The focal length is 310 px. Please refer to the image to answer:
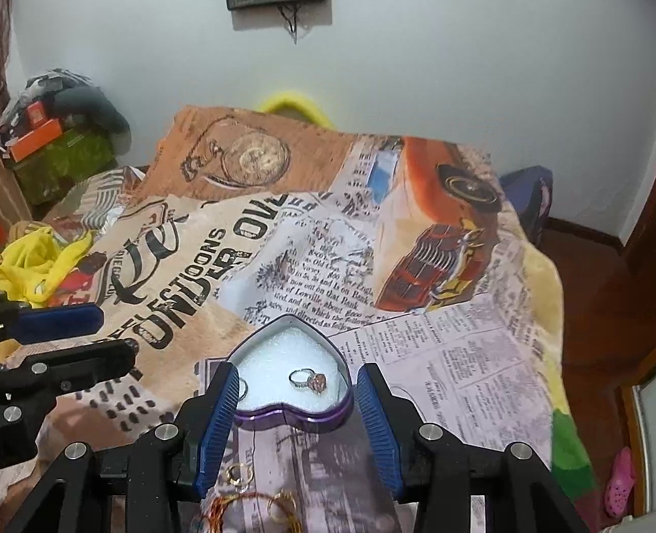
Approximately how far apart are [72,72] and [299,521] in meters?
2.106

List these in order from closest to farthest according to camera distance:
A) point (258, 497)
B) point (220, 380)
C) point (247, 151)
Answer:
1. point (220, 380)
2. point (258, 497)
3. point (247, 151)

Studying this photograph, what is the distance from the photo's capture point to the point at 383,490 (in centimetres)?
17.5

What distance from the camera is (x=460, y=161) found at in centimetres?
63.2

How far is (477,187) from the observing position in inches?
22.91

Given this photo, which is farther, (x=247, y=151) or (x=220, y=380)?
(x=247, y=151)

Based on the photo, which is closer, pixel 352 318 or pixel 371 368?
pixel 371 368

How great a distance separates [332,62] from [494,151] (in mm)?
828

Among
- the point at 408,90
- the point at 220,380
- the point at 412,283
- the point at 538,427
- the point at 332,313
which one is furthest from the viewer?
the point at 408,90

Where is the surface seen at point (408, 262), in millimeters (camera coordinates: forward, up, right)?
(354, 6, 92)

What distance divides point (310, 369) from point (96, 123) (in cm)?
172.6

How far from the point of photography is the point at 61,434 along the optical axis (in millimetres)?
149

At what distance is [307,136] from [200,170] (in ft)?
0.978

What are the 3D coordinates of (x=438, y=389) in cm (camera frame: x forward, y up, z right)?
(24.1, -10.1, 9.6)

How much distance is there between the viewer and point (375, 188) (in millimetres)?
607

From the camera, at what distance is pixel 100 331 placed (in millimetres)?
241

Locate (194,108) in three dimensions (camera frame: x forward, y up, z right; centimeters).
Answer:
(62.2, 37.6, -29.8)

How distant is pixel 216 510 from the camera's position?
15.7 cm

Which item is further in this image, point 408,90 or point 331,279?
point 408,90

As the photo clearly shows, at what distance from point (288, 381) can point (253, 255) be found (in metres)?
0.163

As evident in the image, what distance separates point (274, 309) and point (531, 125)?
150.0 centimetres

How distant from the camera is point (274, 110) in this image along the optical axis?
4.201ft

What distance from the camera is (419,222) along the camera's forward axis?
0.501m
